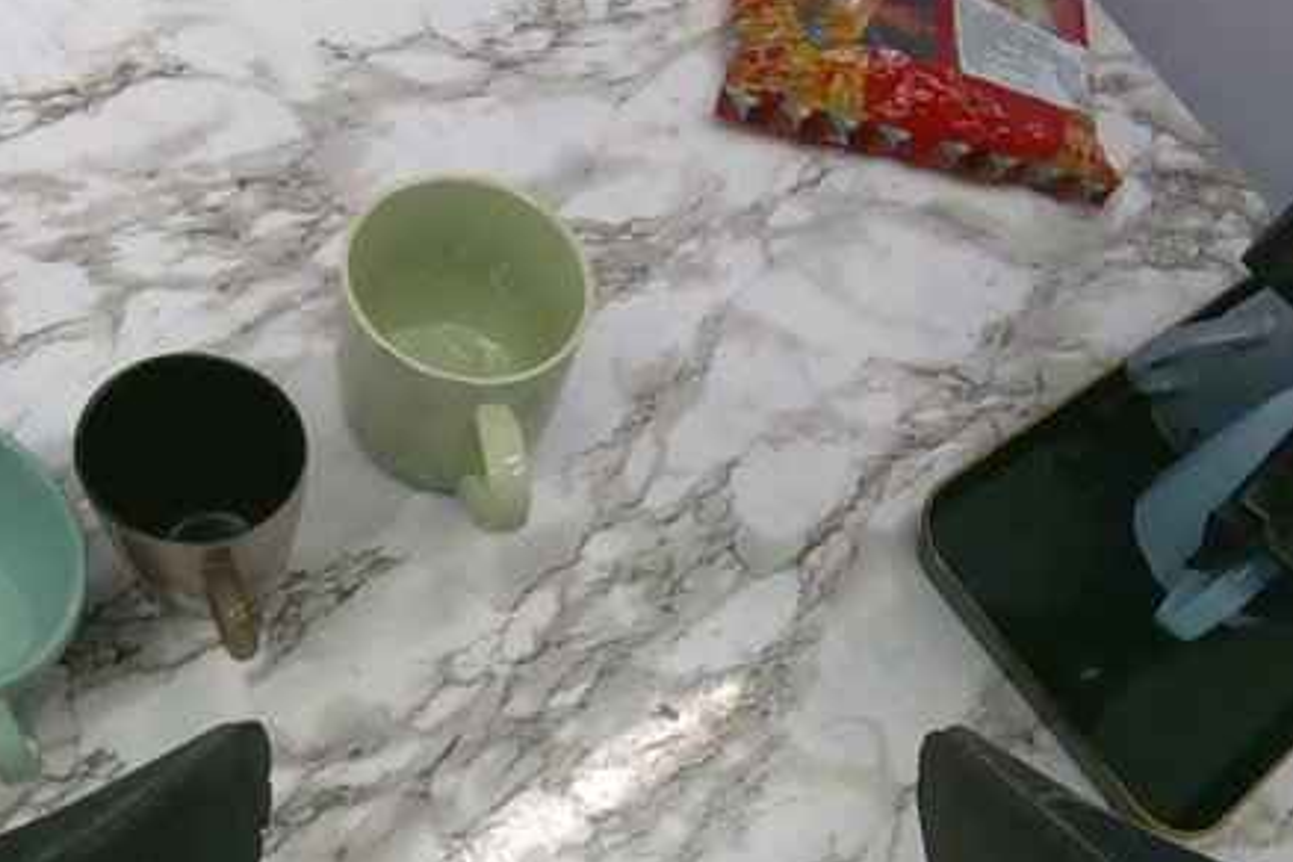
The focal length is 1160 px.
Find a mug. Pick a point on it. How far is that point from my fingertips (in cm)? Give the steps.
Where the fingertips would meet: at (590, 753), depth ≈ 14.9 cm
Mug: at (464, 276), depth ≈ 44.9 cm
Ahead = object depth - fingertip depth = 44.9 - 14.9 = 30.0 cm
Right of the fingertips ≈ -6.2 cm
Down from the fingertips ≈ -14.7 cm
Straight-line distance = sqrt(ahead^2 + right^2 + down^2) = sqrt(30.0^2 + (-6.2)^2 + (-14.7)^2) = 34.0 cm
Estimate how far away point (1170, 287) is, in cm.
61.8
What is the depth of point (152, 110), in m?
0.493
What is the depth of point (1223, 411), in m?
0.538
